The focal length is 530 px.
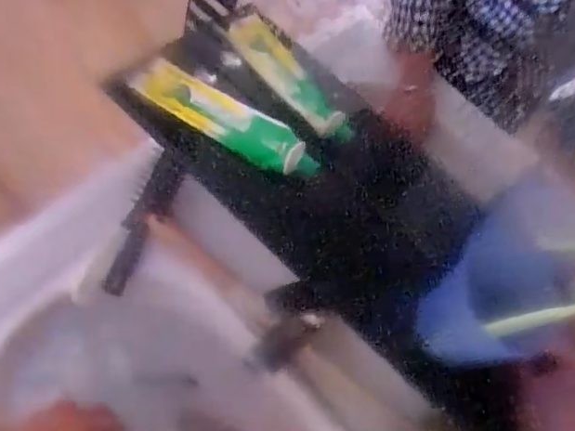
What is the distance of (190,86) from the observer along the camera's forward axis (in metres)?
0.524

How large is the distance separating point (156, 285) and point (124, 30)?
34.3 centimetres

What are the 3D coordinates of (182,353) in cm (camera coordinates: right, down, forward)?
(-12.7, 16.6, 64.0)

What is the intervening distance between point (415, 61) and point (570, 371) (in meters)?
0.506

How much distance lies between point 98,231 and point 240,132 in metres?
0.230

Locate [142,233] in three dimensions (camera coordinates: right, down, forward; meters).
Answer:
(-0.172, 0.022, 0.631)

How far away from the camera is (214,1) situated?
1.683ft

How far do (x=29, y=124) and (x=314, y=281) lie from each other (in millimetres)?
564

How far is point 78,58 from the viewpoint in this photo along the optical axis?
74.8 centimetres

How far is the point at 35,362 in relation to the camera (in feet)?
1.981

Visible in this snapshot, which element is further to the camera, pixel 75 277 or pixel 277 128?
pixel 75 277

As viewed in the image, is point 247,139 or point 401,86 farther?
point 401,86

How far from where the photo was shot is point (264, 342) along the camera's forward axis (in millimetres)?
585

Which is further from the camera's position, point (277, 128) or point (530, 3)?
point (530, 3)

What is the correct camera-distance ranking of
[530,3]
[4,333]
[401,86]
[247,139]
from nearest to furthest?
[247,139] → [4,333] → [530,3] → [401,86]

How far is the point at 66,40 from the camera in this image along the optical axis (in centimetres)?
72.8

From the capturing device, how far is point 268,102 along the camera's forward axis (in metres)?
0.539

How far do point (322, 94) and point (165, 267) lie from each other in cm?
27.6

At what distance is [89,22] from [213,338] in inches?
17.25

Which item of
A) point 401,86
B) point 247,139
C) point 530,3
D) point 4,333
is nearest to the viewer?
point 247,139

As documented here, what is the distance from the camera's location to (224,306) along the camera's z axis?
632 mm

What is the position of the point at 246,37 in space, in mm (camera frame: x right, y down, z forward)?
(-44, -193, 575)

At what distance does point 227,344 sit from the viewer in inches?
25.07
